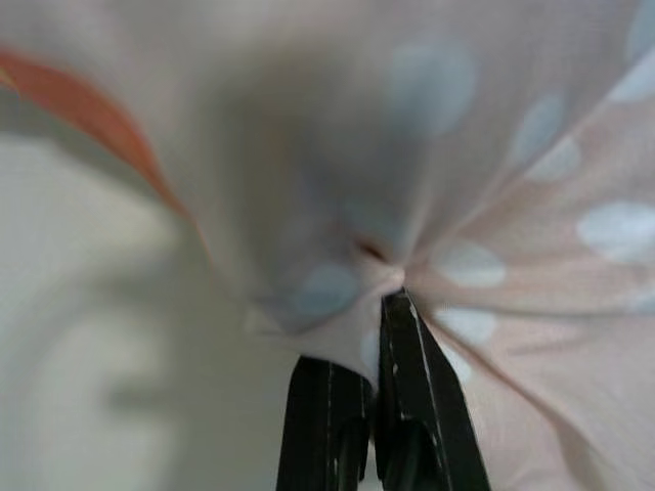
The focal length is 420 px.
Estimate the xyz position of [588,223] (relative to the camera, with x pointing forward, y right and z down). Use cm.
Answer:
(8.9, 5.6, -0.4)

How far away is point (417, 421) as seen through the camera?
0.065 m

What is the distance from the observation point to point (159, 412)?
16.5 cm

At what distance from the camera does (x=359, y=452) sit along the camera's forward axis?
0.069 meters

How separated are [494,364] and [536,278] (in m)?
0.024

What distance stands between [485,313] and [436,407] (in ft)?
0.126

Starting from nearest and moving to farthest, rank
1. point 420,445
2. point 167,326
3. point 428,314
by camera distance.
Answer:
1. point 420,445
2. point 428,314
3. point 167,326

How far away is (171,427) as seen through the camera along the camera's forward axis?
0.536 ft

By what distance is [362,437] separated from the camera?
0.226 feet

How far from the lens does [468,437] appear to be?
2.57 inches

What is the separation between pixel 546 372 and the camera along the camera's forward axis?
0.103 m

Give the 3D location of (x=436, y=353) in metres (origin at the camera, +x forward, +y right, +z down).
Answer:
(0.076, 0.020, 0.020)

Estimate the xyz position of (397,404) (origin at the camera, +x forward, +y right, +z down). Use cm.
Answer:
(6.6, 1.1, 2.6)

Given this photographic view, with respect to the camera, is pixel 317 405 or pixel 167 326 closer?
pixel 317 405

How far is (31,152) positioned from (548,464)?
209 mm

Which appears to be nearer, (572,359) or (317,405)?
(317,405)

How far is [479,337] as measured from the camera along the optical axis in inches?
3.94

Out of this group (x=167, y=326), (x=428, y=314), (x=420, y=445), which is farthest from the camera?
(x=167, y=326)

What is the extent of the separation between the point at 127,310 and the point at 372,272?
0.127 meters

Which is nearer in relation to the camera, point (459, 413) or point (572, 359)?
point (459, 413)

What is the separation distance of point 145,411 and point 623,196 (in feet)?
0.579

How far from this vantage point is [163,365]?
16.4 centimetres
